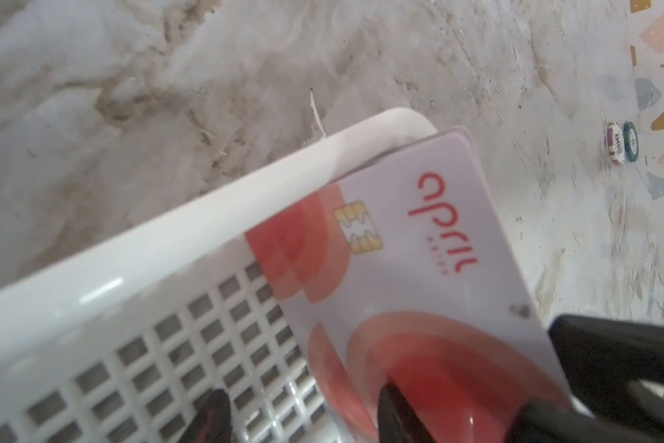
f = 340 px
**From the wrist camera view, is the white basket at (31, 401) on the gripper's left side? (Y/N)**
Y.

